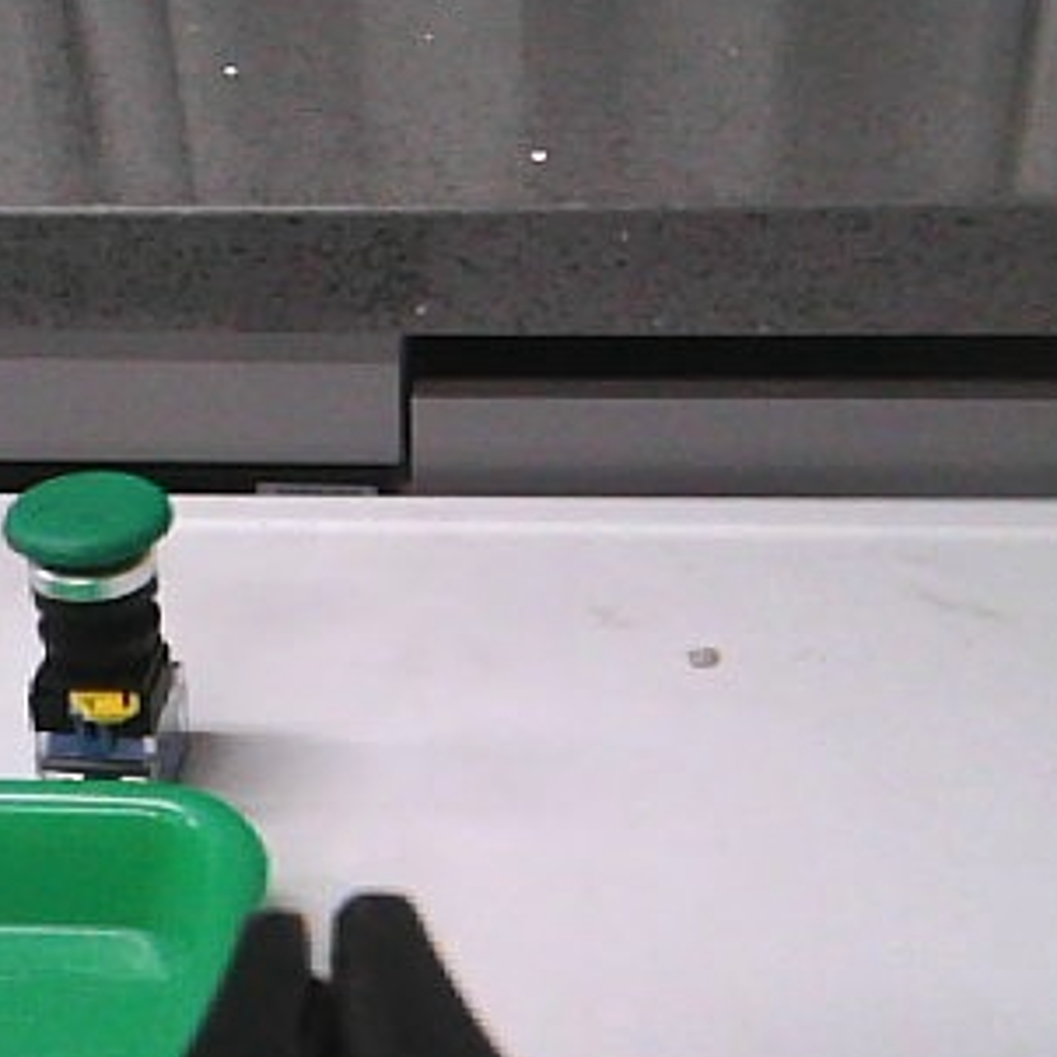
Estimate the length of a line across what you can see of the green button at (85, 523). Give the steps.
Physical size ≈ 3.7 cm
Opposite edges: (5, 523), (169, 523)
Size in pixels = 169 − 5 = 164 px
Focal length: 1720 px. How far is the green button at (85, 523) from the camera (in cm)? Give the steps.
Distance from the camera = focal length × physical size ÷ size in pixels = 1720 × 3.7 ÷ 164 = 38.8 cm
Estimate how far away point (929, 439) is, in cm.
53.5
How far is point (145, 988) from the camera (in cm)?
36.4
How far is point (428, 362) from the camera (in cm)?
54.7
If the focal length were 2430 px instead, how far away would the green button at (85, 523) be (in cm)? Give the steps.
Distance from the camera = focal length × physical size ÷ size in pixels = 2430 × 3.7 ÷ 164 = 54.8 cm
